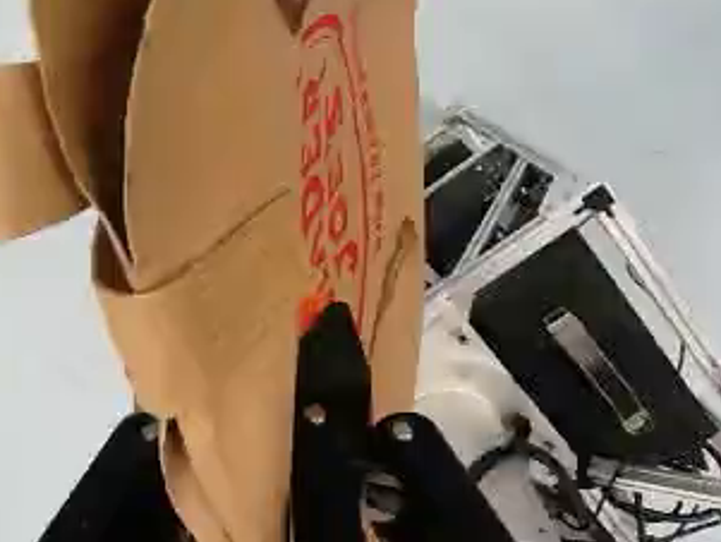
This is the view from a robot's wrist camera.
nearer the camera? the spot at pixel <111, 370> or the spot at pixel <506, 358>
That's the spot at pixel <506, 358>.
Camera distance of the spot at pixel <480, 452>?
Somewhere near 54.7 cm.
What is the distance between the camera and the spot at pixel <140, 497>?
The spot at pixel <140, 497> sits about 11.8 cm away.
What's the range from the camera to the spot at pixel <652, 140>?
Somewhere near 115.6 cm.
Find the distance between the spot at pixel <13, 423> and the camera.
Depth: 127.8 cm.
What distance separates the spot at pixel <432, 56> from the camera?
Depth: 103.2 cm.
